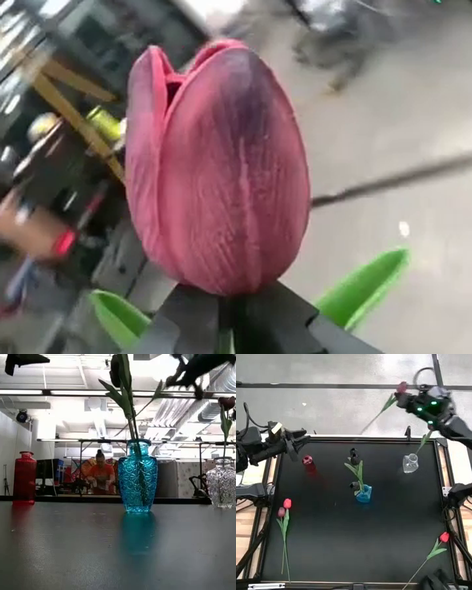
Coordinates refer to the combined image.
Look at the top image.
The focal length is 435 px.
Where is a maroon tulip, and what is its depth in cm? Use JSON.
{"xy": [218, 177], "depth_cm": 8.2}
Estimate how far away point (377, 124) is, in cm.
226.7
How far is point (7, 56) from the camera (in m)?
3.48
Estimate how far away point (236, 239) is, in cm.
8.3
